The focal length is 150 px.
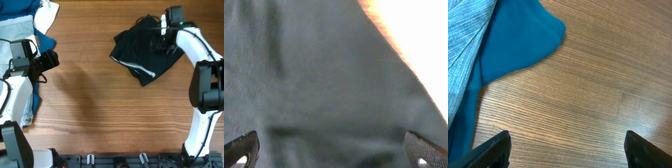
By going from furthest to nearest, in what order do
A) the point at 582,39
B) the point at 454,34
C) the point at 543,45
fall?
the point at 582,39 → the point at 543,45 → the point at 454,34

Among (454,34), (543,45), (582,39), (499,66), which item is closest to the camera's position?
(454,34)

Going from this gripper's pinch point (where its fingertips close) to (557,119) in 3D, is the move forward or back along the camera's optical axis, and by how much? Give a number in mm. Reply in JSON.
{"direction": "forward", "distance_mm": 109}

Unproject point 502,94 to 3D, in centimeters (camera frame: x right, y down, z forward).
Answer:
(-7.1, 1.4, 19.3)

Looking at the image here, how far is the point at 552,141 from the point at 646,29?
0.261 m

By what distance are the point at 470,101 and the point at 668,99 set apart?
30.7 centimetres

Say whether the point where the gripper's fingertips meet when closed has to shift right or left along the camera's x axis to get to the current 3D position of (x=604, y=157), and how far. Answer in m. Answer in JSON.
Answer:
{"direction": "right", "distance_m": 0.059}

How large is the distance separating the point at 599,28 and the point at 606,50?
0.131 ft

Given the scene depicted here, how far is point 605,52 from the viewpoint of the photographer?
243 mm

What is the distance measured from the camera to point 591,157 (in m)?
0.207

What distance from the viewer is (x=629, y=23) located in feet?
0.878

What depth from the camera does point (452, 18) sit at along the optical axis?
15.7 cm

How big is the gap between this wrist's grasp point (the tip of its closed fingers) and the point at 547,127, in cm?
10.9

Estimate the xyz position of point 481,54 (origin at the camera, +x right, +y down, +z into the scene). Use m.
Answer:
(-0.089, -0.034, 0.178)

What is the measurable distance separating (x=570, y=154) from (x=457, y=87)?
0.154 metres

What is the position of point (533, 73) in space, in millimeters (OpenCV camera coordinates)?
(-35, -15, 208)

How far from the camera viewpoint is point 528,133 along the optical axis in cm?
19.2

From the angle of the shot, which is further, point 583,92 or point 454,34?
point 583,92

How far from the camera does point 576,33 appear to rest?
23.5cm

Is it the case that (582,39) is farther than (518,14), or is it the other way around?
(582,39)

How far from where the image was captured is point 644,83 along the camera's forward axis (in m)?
0.252

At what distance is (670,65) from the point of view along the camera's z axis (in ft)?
0.906

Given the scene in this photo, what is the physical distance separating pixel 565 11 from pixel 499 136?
215mm

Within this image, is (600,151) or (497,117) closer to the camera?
(497,117)

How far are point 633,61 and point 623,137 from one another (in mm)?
127

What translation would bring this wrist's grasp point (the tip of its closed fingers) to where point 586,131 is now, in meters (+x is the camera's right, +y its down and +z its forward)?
(0.033, 0.033, 0.116)

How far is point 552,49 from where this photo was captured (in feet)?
0.690
